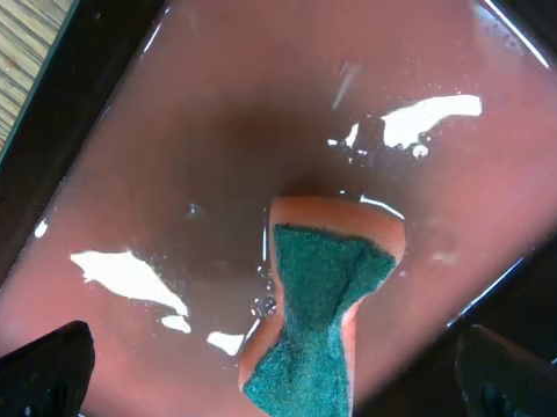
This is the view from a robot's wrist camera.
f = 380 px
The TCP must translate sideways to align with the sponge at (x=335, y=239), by 2.1 centimeters to the right.
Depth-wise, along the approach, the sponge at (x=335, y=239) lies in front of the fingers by 4.0 centimeters.
